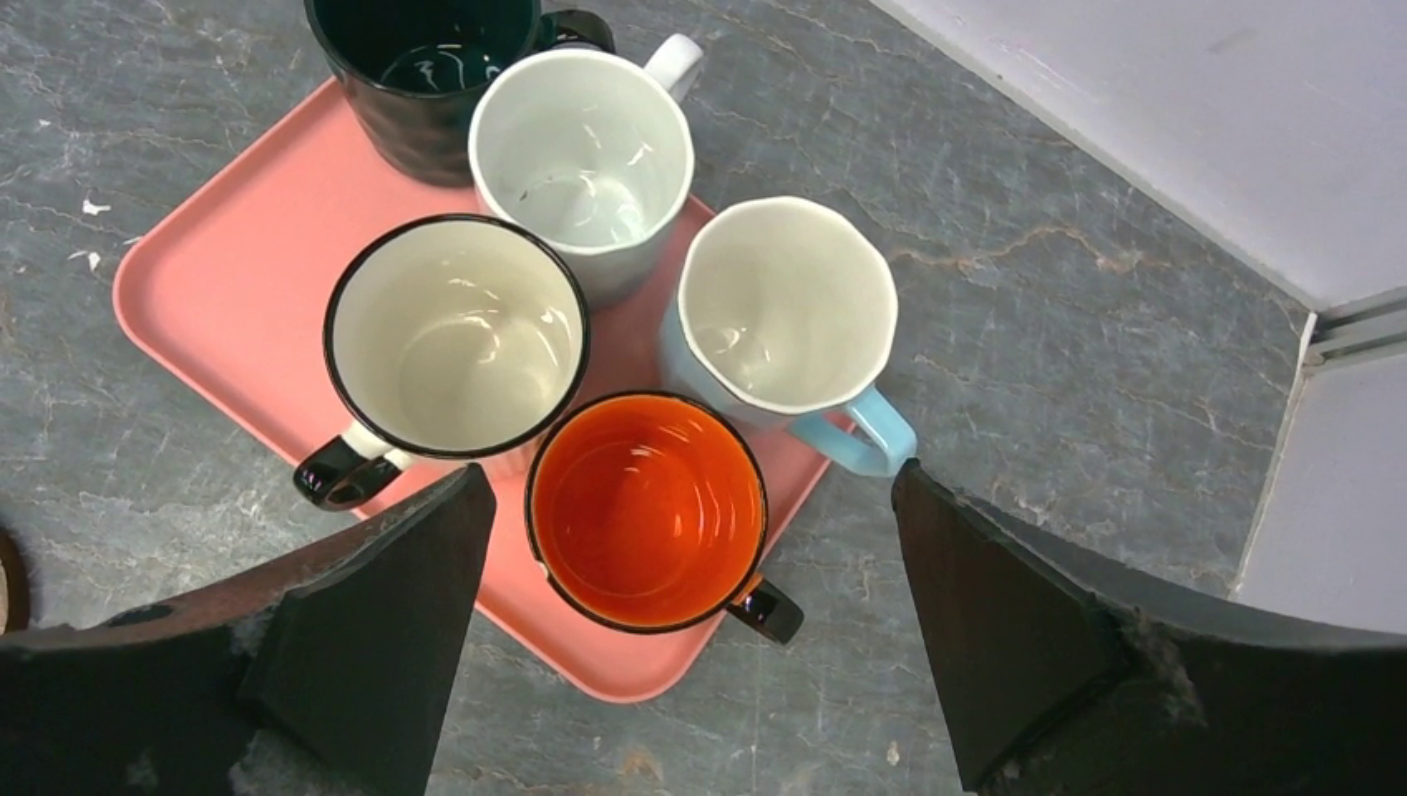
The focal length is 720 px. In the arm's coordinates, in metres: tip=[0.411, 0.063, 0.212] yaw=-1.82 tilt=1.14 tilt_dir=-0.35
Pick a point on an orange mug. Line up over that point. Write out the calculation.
Orange mug: at (647, 496)
Spot straight below the gripper: (602, 532)
Offset right in the picture ≈ 0.021 m
Offset up in the picture ≈ 0.017 m
Picture right, in the arm's axes = (cos(yaw), sin(yaw)) = (cos(-1.82), sin(-1.82)) = (-0.247, -0.969)
Picture up, in the arm's axes = (-sin(yaw), cos(yaw)) = (0.969, -0.247)
Move = offset right · picture right + offset up · picture up = 0.021 · (-0.247, -0.969) + 0.017 · (0.969, -0.247) = (0.011, -0.025) m
New position = tip + move = (0.411, 0.063) + (0.011, -0.025) = (0.422, 0.038) m
Length of the move = √(0.011² + (-0.025)²) = 0.027 m
Lined up already (within 0.02 m)? 0.027 ≥ 0.02, so no
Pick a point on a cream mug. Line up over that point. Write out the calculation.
Cream mug: at (457, 332)
Spot straight below the gripper: (602, 532)
Offset right in the picture ≈ -0.072 m
Offset up in the picture ≈ 0.091 m
Picture right, in the arm's axes = (cos(yaw), sin(yaw)) = (cos(-1.82), sin(-1.82)) = (-0.247, -0.969)
Picture up, in the arm's axes = (-sin(yaw), cos(yaw)) = (0.969, -0.247)
Move = offset right · picture right + offset up · picture up = -0.072 · (-0.247, -0.969) + 0.091 · (0.969, -0.247) = (0.106, 0.047) m
New position = tip + move = (0.411, 0.063) + (0.106, 0.047) = (0.517, 0.110) m
Length of the move = √(0.106² + 0.047²) = 0.116 m
Lined up already (within 0.02 m)? 0.116 ≥ 0.02, so no
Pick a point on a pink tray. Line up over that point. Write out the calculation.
Pink tray: at (226, 274)
Spot straight below the gripper: (602, 532)
Offset right in the picture ≈ -0.175 m
Offset up in the picture ≈ 0.113 m
Picture right, in the arm's axes = (cos(yaw), sin(yaw)) = (cos(-1.82), sin(-1.82)) = (-0.247, -0.969)
Picture up, in the arm's axes = (-sin(yaw), cos(yaw)) = (0.969, -0.247)
Move = offset right · picture right + offset up · picture up = -0.175 · (-0.247, -0.969) + 0.113 · (0.969, -0.247) = (0.153, 0.142) m
New position = tip + move = (0.411, 0.063) + (0.153, 0.142) = (0.564, 0.205) m
Length of the move = √(0.153² + 0.142²) = 0.209 m
Lined up already (within 0.02 m)? 0.209 ≥ 0.02, so no
